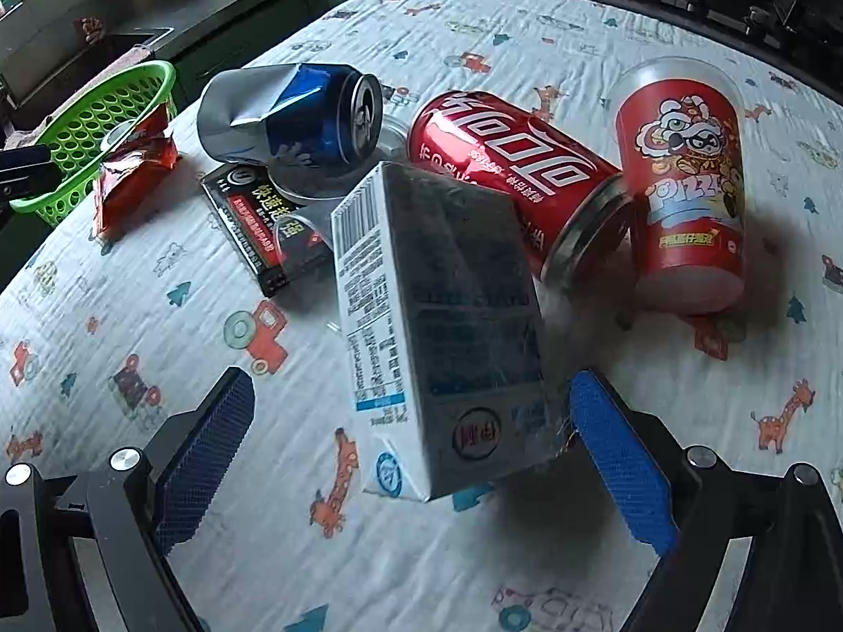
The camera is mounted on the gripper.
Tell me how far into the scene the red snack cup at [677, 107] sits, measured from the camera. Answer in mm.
173 mm
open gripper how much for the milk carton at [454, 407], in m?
0.070 m
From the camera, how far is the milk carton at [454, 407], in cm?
11.5 cm
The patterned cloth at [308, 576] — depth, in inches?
5.5 in
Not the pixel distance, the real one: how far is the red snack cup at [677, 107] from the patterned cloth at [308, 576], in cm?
27.7 cm
